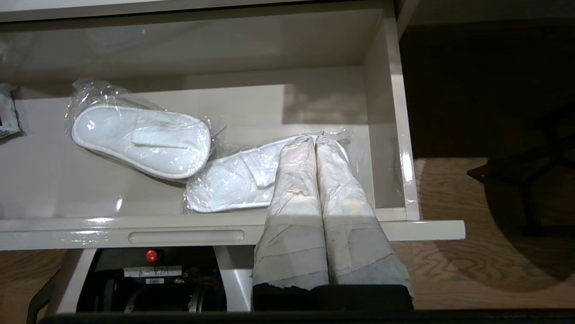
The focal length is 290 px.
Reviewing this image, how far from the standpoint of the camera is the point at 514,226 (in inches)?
33.14

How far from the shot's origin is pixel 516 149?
0.883 meters

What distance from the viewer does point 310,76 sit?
54.1 cm

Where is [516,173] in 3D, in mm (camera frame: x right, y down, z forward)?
(680, 29, 861)

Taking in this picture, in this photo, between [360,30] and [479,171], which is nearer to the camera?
[360,30]

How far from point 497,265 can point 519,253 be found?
0.072 m

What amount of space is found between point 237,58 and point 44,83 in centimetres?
39.7

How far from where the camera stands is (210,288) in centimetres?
63.1

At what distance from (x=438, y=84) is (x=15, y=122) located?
108.7 cm

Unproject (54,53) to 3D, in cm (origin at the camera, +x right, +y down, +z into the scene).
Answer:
(-37.5, -17.5, 45.7)

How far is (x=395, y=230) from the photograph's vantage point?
336 millimetres

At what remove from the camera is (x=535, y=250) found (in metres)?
0.826

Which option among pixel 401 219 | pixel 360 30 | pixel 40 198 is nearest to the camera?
pixel 401 219

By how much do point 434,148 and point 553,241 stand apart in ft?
1.371

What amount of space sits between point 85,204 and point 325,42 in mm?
504

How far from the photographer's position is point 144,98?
21.72 inches

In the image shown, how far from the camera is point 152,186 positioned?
1.693 ft

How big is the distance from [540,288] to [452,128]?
0.507m

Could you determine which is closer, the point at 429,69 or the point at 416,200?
the point at 416,200

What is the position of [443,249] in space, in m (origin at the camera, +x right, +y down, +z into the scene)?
(0.446, 0.250, 0.836)

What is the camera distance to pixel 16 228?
365mm

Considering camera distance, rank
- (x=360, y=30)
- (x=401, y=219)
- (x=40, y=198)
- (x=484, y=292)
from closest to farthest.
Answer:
(x=401, y=219) → (x=360, y=30) → (x=40, y=198) → (x=484, y=292)

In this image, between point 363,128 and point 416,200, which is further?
point 363,128
